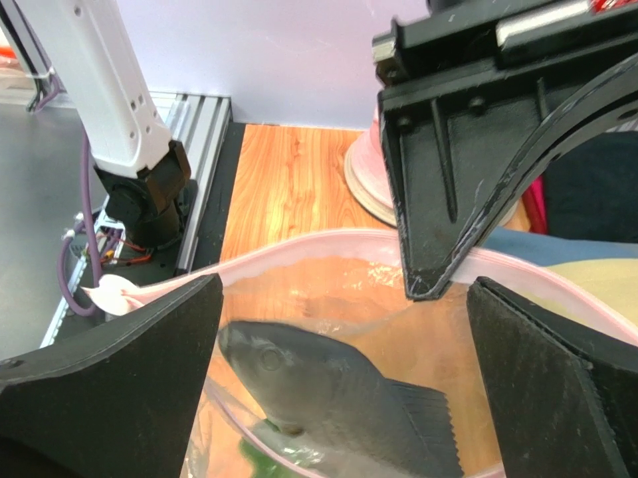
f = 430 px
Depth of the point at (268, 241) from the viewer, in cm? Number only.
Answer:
57.6
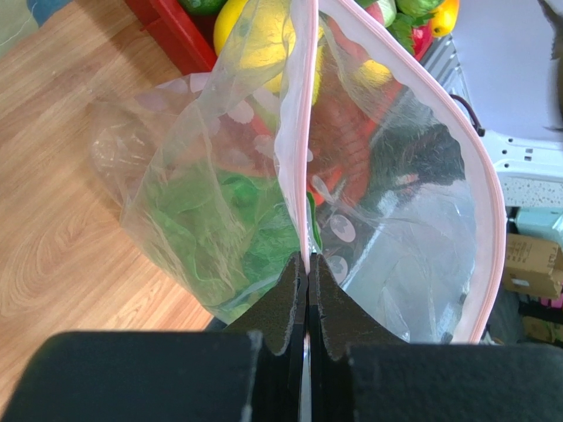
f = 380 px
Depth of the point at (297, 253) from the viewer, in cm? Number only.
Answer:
13.4
